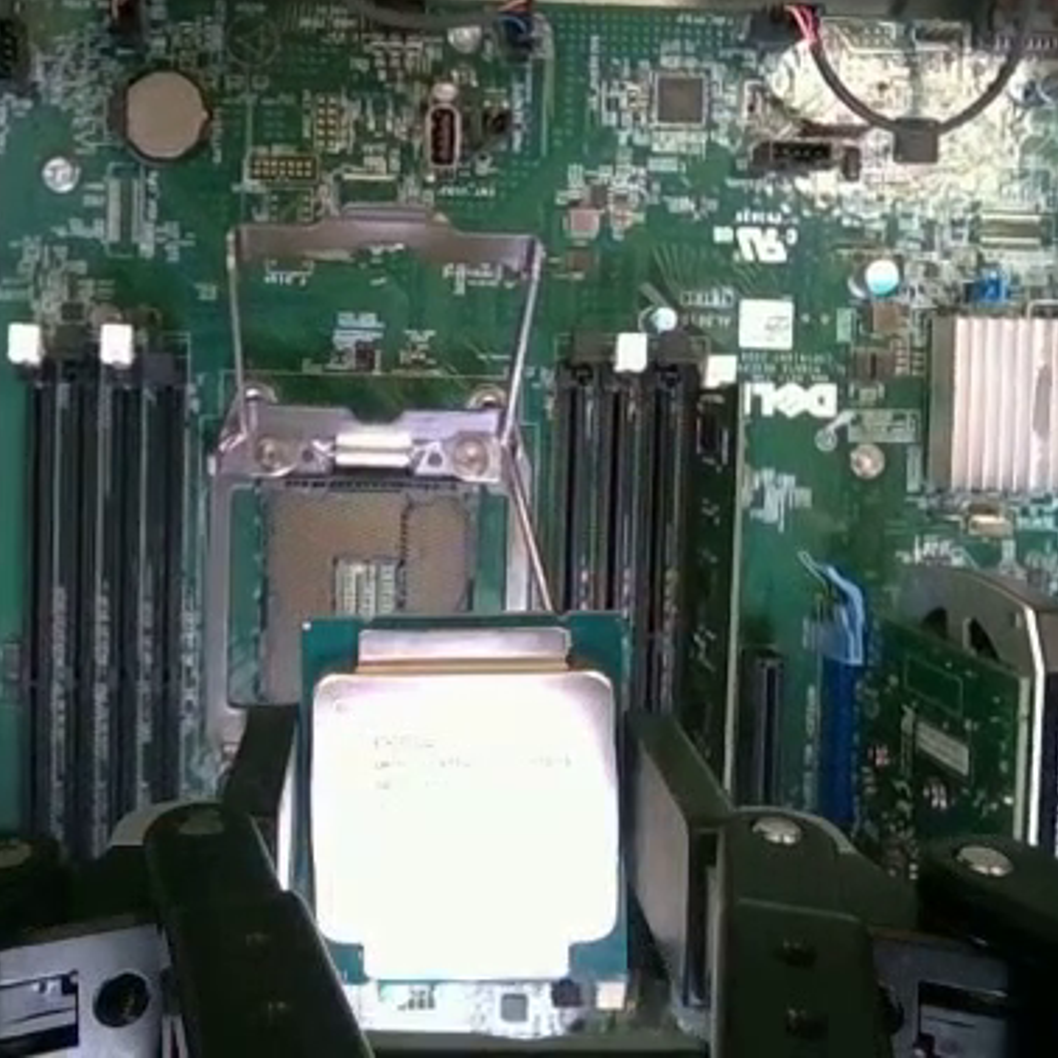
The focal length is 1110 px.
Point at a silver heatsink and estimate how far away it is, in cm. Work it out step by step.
Position in the image: (1034, 398)
Endpoints: (1029, 492), (1033, 316)
Apparent span = √((1033 − 1029)² + (492 − 316)²) = 176 px
Actual span ≈ 4.2 cm
Distance from the camera = focal length × actual span ÷ apparent span = 1110 × 4.2 ÷ 176 = 26.5 cm
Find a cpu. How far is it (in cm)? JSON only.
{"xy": [457, 821], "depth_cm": 13.5}
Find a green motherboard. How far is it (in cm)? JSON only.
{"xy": [773, 639], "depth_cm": 26.9}
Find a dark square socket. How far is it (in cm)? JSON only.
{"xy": [368, 563], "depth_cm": 25.7}
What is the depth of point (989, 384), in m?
0.26
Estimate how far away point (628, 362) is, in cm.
24.6
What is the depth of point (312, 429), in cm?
25.5
